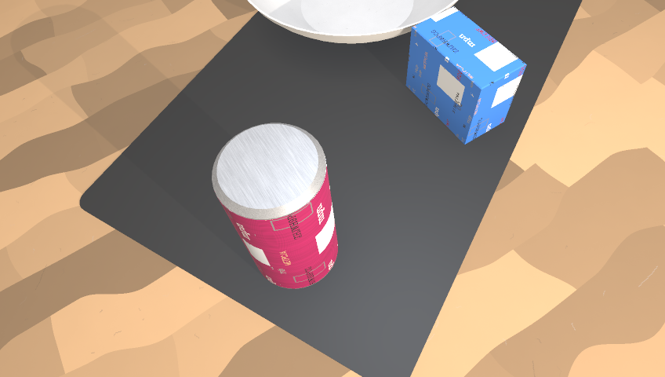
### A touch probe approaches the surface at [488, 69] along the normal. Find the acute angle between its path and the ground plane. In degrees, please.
~90°.

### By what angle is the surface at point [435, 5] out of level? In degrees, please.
~41°.

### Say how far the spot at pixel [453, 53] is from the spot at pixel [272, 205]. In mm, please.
~212 mm.

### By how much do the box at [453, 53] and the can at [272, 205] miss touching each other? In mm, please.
~142 mm.

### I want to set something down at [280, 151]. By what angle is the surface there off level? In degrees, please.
~0°.

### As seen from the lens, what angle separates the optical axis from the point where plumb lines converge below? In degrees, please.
~31°.

